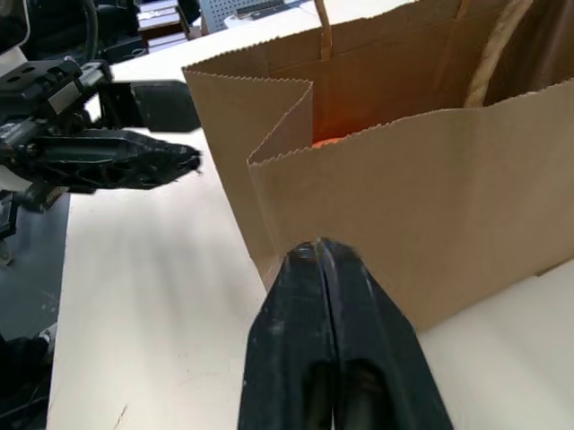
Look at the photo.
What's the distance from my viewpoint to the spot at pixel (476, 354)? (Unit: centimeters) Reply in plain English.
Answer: The distance from the camera to the spot at pixel (476, 354) is 19.0 cm.
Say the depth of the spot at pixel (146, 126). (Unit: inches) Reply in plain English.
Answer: The camera sees the spot at pixel (146, 126) at a depth of 8.2 in.
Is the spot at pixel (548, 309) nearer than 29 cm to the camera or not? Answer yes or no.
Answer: yes
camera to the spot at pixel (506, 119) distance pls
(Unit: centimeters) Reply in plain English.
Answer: The range from the camera to the spot at pixel (506, 119) is 12.2 cm.
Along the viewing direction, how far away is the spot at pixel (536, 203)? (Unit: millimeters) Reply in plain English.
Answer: Looking through the camera, the spot at pixel (536, 203) is about 157 mm away.
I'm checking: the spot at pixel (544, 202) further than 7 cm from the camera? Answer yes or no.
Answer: yes
